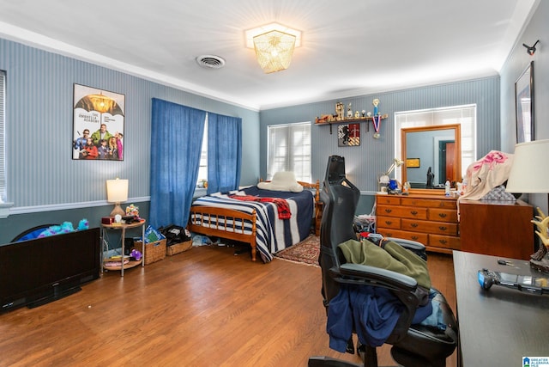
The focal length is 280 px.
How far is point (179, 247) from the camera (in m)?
3.91
